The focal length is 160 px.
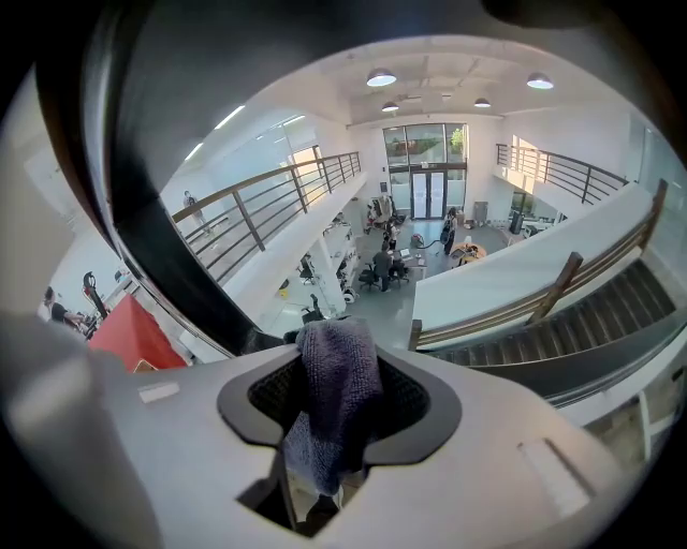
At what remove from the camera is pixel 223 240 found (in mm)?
1485

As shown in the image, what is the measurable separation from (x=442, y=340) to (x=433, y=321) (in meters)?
0.552

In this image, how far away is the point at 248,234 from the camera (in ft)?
5.724

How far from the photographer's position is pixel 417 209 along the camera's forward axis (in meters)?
6.964

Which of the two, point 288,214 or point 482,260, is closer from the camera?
point 482,260

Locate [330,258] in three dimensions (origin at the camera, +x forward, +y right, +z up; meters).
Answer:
(3.444, -0.225, 0.226)

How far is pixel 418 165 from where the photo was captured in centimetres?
574.7

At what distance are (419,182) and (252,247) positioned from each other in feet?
23.514

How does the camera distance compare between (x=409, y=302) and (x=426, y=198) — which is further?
(x=426, y=198)

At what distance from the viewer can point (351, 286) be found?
16.366 feet

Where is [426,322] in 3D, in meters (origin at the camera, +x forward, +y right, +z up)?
(2.231, 1.295, -0.795)

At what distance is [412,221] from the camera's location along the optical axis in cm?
723.9

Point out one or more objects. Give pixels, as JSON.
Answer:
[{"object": "cloth", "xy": [335, 391]}]

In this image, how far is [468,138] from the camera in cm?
429.6

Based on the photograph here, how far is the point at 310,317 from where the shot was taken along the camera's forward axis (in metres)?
4.125

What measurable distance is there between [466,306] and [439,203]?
6479mm

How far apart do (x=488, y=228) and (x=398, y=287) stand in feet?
18.182

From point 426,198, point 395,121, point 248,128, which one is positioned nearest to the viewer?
point 248,128
